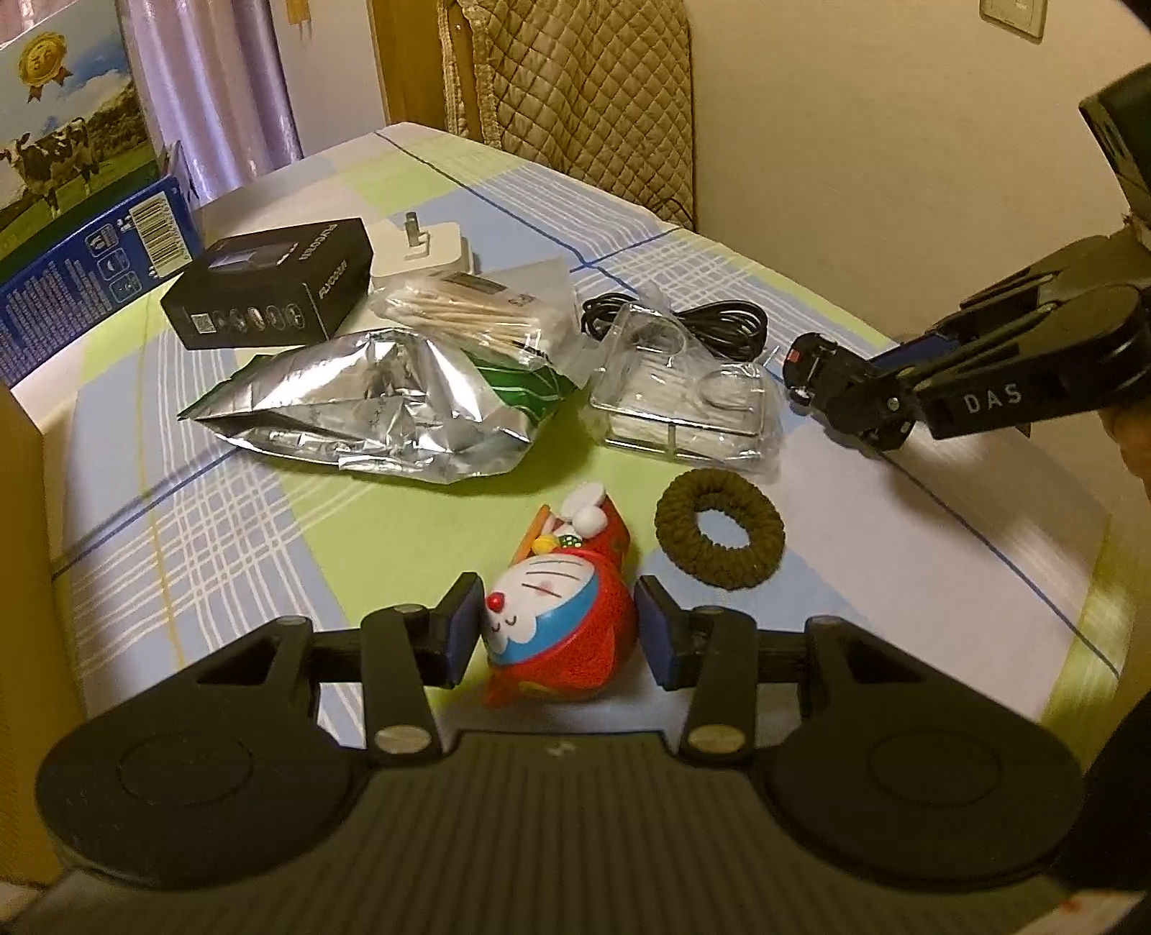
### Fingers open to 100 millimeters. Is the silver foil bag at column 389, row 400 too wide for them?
No.

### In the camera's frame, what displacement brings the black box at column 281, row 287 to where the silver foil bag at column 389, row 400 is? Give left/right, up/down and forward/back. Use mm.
Right 83 millimeters, down 70 millimeters, back 43 millimeters.

